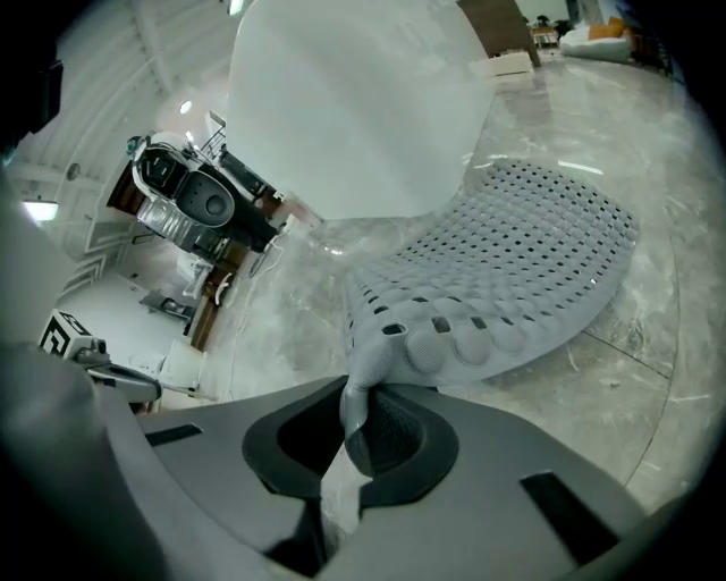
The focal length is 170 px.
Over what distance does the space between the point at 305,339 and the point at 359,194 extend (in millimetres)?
462

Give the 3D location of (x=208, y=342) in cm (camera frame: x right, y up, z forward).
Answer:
(-216.6, -73.3, 191.6)

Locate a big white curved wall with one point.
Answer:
(352,102)

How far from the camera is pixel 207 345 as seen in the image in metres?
1.884

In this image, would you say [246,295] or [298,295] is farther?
[246,295]

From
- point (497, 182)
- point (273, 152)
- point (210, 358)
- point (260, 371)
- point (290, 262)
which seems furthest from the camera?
point (210, 358)

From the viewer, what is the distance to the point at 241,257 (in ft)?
7.716

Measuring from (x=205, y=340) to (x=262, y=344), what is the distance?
2.501m

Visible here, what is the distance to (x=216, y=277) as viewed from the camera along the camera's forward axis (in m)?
2.161

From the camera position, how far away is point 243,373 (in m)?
0.692

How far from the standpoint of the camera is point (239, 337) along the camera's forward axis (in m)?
0.925

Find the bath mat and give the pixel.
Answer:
(509, 272)

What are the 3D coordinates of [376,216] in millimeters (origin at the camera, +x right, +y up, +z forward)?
(54, 245, 532)

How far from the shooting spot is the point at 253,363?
0.654 meters

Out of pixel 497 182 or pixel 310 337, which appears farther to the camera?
pixel 310 337

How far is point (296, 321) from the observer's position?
0.564 m

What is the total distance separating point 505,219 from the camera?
0.239 metres

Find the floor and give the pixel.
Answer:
(635, 375)

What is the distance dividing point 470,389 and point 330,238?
657 mm

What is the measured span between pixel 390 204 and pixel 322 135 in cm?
24.4
